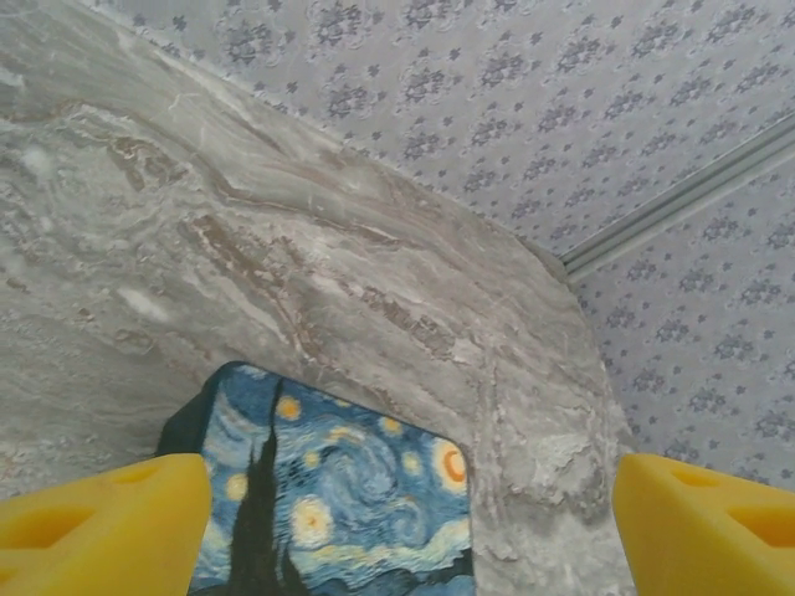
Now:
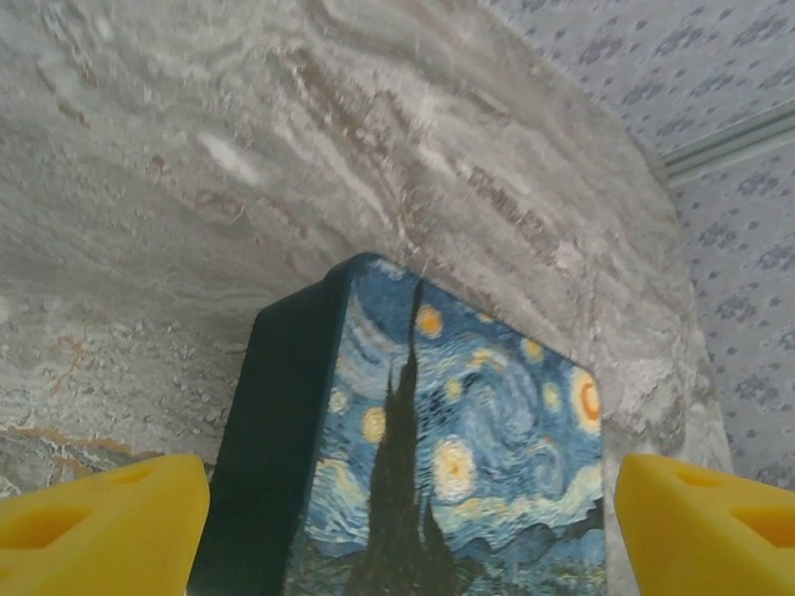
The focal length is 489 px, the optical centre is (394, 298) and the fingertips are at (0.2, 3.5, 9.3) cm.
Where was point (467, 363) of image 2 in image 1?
[325, 438]
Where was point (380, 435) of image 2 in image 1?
[242, 495]
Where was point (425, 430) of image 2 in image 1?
[284, 491]
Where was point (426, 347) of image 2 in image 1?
[286, 427]
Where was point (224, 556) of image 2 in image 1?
out of view
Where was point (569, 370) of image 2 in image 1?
[431, 441]
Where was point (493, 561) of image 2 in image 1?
out of view
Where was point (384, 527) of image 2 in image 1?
[244, 566]
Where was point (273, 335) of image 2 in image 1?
[173, 434]
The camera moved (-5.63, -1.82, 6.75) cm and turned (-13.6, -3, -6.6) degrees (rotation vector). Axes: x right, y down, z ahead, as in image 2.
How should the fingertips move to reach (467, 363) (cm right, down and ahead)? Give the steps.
Same point in image 1: (325, 438)
Lens distortion: small
Without the rotation = (325, 438) rotated by (13.6, 3, 6.6) degrees = (345, 311)
Disparity in x = 345 - 467 = -122 px
Pixels from centre = 345 - 394 = -49 px
Depth = (focal length · move right - pixels from centre · move ahead) / disparity = (489 · (-5.63) - (-49) · 6.75) / (-122) = (-2753.07 - (-330.75)) / (-122) = -2422.32 / (-122) = 19.9 cm
Right of the camera = (x - centre x) · depth / focal length = (467 - 394) · 19.9 / 489 = 3.0 cm
Down from the camera = (y - centre y) · depth / focal length = (363 - 298) · 19.9 / 489 = 2.6 cm
Offset = (right, down, depth) - fingertips = (3.0, 2.6, 19.9) - (0.2, 3.5, 9.3) = (2.8, -0.9, 10.6) cm
If I closed now, would that point be between the fingertips? no
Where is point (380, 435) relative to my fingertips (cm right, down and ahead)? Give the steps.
Same point in image 1: (242, 495)
Lens distortion: small
Without the rotation = (242, 495) rotated by (13.6, 3, 6.6) degrees = (264, 352)
Disparity in x = 264 - 380 = -116 px
Pixels from centre = 264 - 394 = -130 px
Depth = (focal length · move right - pixels from centre · move ahead) / disparity = (489 · (-5.63) - (-130) · 6.75) / (-116) = (-2753.07 - (-877.5)) / (-116) = -1875.57 / (-116) = 16.2 cm
Right of the camera = (x - centre x) · depth / focal length = (380 - 394) · 16.2 / 489 = -0.5 cm
Down from the camera = (y - centre y) · depth / focal length = (435 - 298) · 16.2 / 489 = 4.5 cm
Offset = (right, down, depth) - fingertips = (-0.5, 4.5, 16.2) - (0.2, 3.5, 9.3) = (-0.7, 1.0, 6.9) cm
If I closed now, would that point be between the fingertips? no
